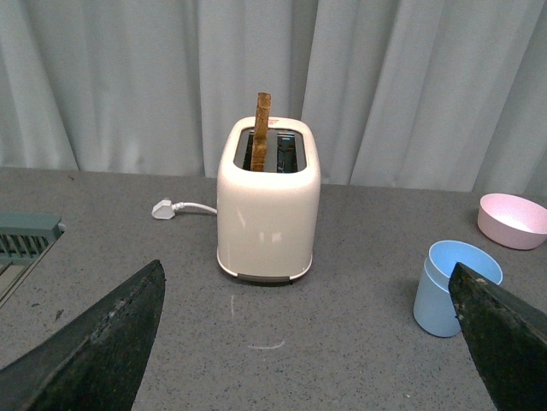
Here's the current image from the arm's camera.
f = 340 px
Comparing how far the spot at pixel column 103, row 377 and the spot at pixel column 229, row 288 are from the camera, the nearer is the spot at pixel column 103, row 377.
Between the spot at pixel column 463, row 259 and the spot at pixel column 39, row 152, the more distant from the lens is the spot at pixel column 39, row 152.
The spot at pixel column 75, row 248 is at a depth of 52 cm.
